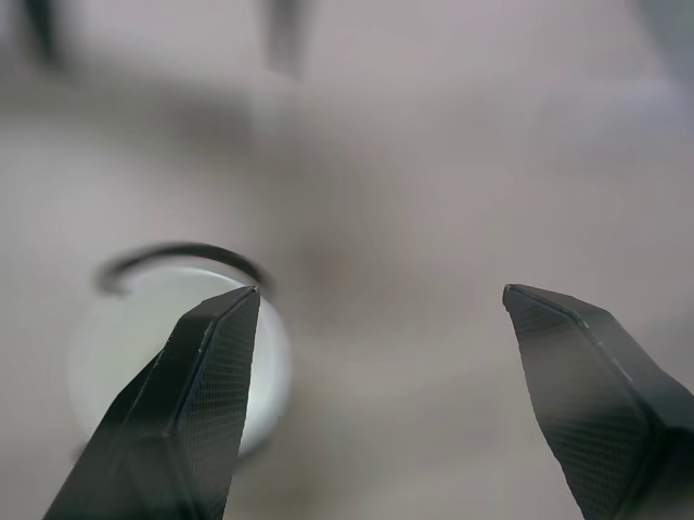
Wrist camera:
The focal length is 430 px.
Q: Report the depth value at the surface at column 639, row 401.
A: The surface at column 639, row 401 lies at roughly 2.4 inches from the camera.
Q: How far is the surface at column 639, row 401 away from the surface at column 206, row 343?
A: Going straight from the surface at column 639, row 401 to the surface at column 206, row 343 covers 2.6 inches.
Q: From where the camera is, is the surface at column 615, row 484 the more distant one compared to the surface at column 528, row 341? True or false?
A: False.
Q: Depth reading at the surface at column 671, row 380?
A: The depth of the surface at column 671, row 380 is 2.5 inches.
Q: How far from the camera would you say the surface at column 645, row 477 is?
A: The surface at column 645, row 477 lies at roughly 2.4 inches from the camera.
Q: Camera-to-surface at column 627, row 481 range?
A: The z-distance from the camera to the surface at column 627, row 481 is 2.4 inches.
